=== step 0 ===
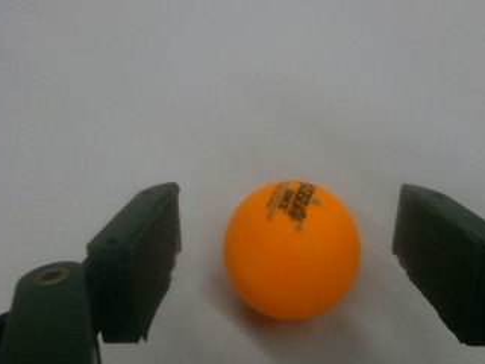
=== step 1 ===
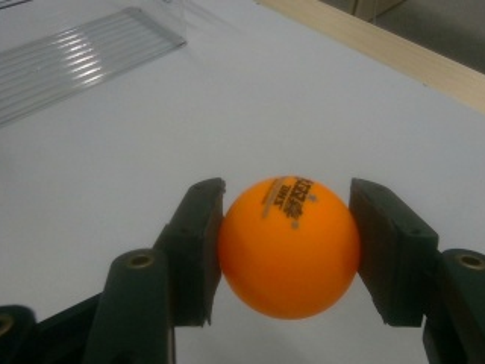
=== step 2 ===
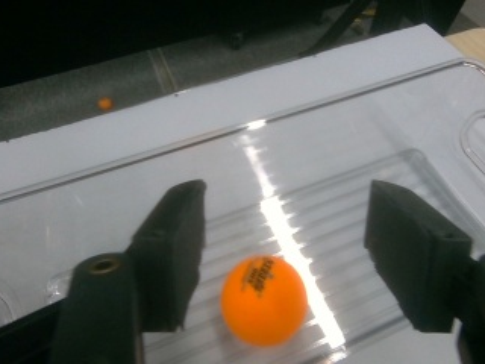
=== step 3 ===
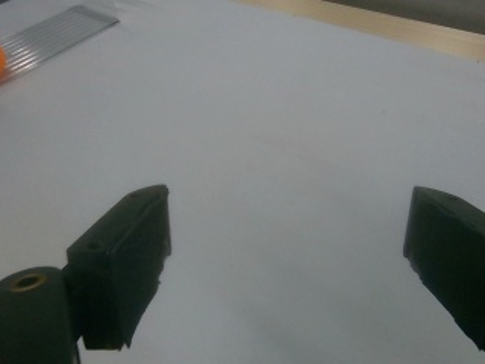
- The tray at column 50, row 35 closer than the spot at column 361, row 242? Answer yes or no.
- no
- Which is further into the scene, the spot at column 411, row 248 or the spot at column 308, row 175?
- the spot at column 308, row 175
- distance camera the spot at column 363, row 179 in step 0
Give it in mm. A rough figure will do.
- ~136 mm
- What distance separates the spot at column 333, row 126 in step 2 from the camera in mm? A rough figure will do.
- ~174 mm
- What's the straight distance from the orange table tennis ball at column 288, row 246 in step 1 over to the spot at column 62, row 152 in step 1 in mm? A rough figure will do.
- ~208 mm
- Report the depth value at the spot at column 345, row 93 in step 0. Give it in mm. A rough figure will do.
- ~160 mm
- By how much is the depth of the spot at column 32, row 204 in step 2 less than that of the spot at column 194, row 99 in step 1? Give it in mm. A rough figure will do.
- 124 mm
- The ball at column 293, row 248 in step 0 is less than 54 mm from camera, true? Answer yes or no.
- no
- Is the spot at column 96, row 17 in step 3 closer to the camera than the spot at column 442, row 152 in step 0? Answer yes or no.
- no
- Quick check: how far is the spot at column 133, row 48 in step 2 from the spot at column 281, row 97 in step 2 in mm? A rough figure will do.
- ~985 mm
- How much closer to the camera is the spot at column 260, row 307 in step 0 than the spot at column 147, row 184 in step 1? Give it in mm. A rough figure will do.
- 118 mm
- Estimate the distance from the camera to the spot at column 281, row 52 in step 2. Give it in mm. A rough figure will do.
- ~1345 mm
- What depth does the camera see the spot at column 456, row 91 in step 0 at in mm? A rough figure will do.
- ~161 mm
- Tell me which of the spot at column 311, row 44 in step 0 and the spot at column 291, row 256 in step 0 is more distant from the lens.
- the spot at column 311, row 44 in step 0
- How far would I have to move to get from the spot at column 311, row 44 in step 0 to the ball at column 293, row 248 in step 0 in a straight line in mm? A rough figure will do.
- ~134 mm
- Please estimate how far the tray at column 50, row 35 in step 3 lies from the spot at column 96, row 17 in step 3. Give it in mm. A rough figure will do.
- ~59 mm
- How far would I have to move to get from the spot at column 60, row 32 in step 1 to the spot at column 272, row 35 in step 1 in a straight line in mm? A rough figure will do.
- ~199 mm
